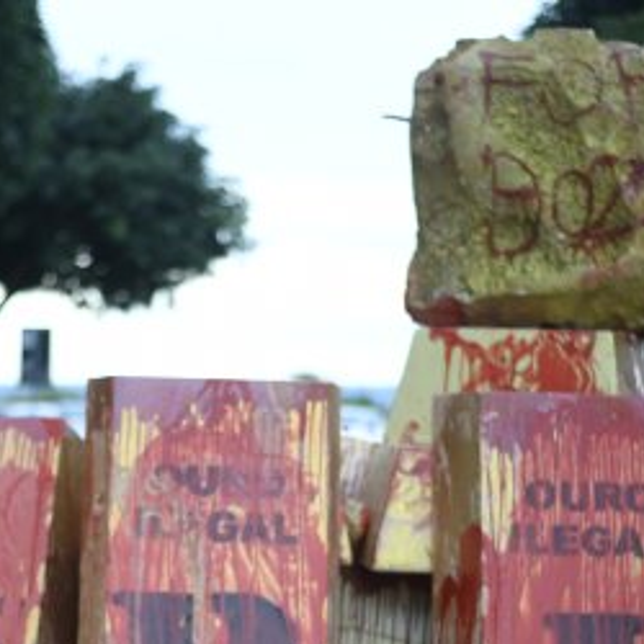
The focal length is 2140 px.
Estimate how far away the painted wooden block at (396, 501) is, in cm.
510.2
